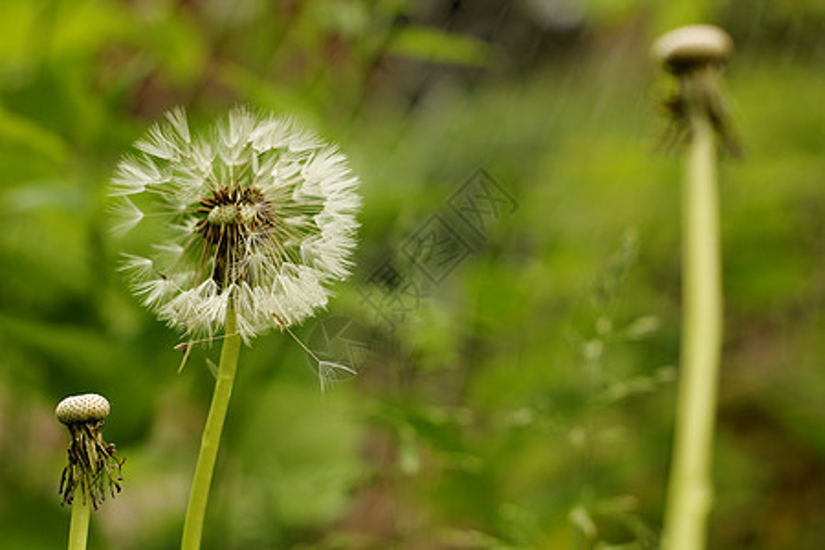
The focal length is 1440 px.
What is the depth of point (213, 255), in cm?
24.9
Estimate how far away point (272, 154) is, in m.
0.29
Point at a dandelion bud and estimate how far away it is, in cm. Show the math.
Pixel: (88, 451)
Edge pixels: (83, 395), (94, 506)
Apparent size = √((94 − 83)² + (506 − 395)²) = 112 px
True size ≈ 2.0 cm
Distance from the camera = focal length × true size ÷ apparent size = 1440 × 2.0 ÷ 112 = 25.7 cm
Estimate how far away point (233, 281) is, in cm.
24.7
